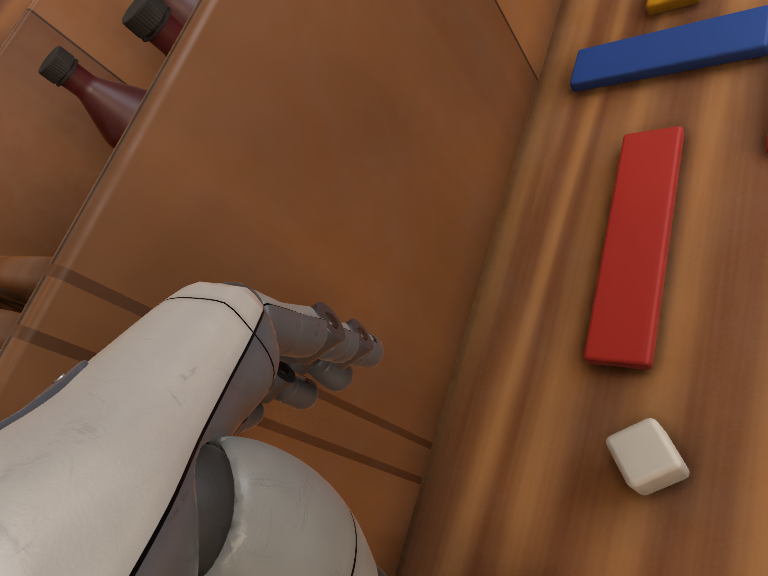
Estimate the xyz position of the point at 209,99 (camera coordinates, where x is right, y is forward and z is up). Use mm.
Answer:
(-79, 249, 86)

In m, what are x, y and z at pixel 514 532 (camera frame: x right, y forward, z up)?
(0.081, 0.341, -0.152)

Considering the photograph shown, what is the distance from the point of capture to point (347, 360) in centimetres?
20.0

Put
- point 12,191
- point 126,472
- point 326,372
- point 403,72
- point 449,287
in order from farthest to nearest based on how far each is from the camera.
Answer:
point 12,191
point 449,287
point 403,72
point 326,372
point 126,472

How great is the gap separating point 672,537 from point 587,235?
20.5 centimetres

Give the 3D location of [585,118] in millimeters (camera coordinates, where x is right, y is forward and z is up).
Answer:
(167, 455, 140)

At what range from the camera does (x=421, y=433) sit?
15.22 inches

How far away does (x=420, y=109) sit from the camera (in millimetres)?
369

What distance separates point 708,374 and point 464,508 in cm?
17.2

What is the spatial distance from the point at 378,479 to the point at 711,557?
0.186 m

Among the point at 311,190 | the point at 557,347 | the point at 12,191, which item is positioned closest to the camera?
the point at 311,190

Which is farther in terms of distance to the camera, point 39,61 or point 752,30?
point 39,61

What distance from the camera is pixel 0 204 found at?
642 millimetres

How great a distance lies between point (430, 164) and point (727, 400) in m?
0.230

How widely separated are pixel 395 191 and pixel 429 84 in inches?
3.30

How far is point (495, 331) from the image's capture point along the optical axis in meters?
0.414

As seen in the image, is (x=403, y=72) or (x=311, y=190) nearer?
(x=311, y=190)

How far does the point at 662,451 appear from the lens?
0.288m

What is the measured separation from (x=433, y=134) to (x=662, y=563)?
0.291 meters

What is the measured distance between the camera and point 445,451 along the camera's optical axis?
393mm

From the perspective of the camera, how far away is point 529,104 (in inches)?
19.32

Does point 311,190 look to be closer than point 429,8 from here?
Yes

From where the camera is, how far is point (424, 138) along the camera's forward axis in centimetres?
37.4
